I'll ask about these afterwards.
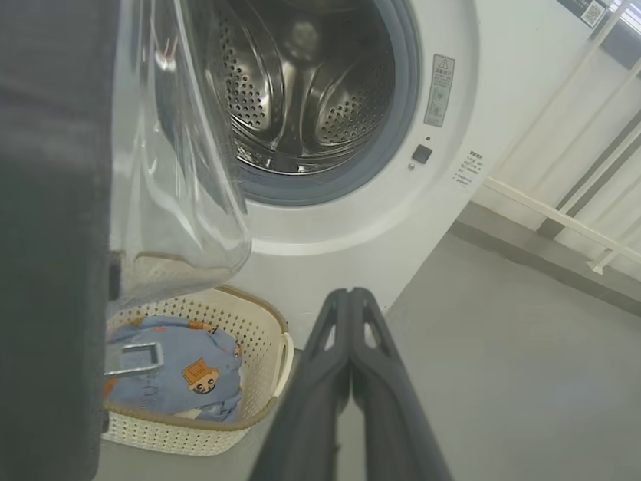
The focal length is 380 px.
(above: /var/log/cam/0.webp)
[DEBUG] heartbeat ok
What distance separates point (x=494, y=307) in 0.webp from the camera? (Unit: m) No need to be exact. Roughly 1.14 m from the viewpoint.
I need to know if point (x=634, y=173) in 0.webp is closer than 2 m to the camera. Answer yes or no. yes
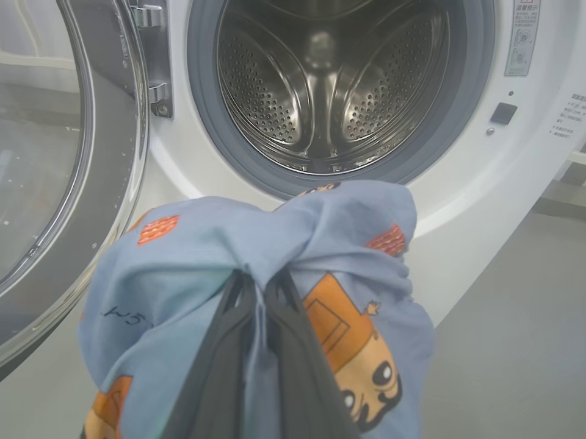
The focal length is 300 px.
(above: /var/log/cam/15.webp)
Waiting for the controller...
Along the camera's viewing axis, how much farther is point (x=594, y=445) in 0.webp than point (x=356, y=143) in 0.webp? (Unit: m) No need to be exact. Roughly 0.33 m farther from the camera.
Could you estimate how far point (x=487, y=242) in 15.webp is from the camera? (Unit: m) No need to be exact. 0.43 m from the camera.
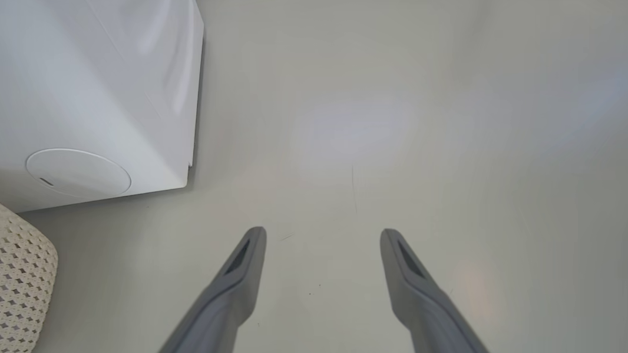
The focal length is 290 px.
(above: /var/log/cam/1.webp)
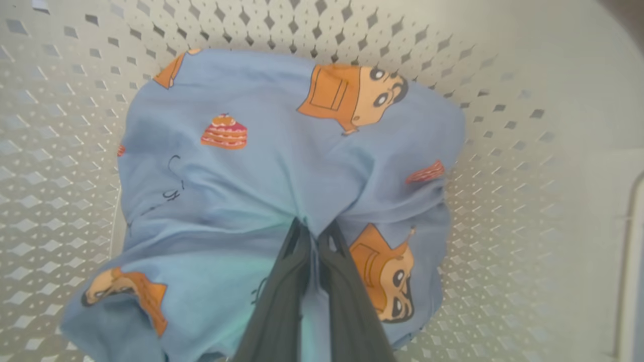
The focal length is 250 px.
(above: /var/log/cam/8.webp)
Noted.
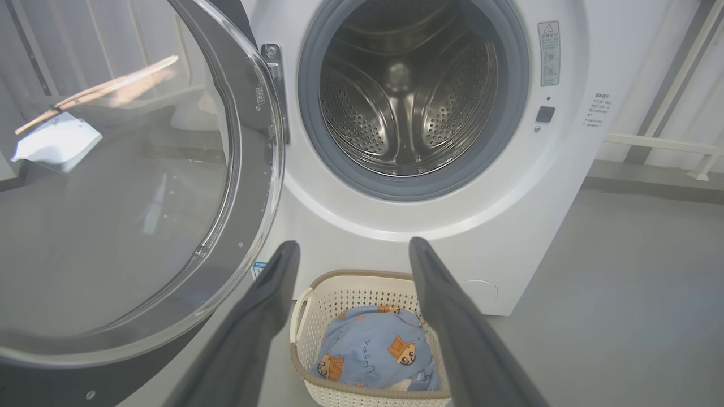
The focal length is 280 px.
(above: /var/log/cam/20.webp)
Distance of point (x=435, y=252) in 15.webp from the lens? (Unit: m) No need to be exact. Looks like 0.44 m.
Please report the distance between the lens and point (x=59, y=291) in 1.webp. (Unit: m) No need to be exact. Somewhere near 0.34 m.
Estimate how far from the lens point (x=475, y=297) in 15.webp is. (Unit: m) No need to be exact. It's 0.77 m away.
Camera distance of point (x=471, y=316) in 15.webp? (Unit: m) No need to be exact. The camera is 0.71 m from point (x=471, y=316) in 15.webp.
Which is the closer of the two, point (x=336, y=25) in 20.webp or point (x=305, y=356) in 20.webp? The nearer one is point (x=336, y=25) in 20.webp.
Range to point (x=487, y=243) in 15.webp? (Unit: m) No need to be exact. Looks like 0.43 m.
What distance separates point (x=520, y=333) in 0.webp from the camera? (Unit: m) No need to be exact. Roughly 1.09 m from the viewpoint.
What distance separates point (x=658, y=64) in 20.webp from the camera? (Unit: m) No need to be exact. 1.06 m from the camera.
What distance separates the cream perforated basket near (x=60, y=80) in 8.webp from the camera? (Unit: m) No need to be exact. About 0.11 m from the camera.
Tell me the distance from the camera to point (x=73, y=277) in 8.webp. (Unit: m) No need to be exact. Its depth is about 0.14 m.
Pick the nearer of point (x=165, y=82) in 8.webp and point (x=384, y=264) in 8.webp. Looks like point (x=384, y=264) in 8.webp.
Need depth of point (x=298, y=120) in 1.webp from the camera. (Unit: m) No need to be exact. 0.48 m or so.
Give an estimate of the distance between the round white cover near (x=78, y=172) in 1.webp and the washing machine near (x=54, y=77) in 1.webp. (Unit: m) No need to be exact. They're about 0.14 m apart.
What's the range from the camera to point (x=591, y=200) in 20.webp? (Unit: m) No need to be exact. I'd estimate 1.15 m.
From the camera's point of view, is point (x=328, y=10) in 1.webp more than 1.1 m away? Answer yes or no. no
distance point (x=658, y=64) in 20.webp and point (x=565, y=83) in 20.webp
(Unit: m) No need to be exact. 1.23 m
